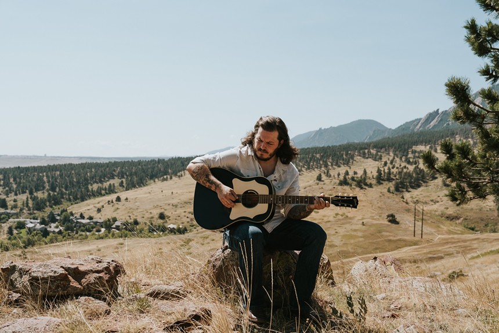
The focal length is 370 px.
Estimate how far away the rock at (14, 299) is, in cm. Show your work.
Opposite edges: (6, 299), (22, 299)
Actual size ≈ 16.1 cm
Apparent size = 22 - 6 = 16 px
Depth = focal length · actual size / apparent size = 370 · 16.1 / 16 = 372.3 cm
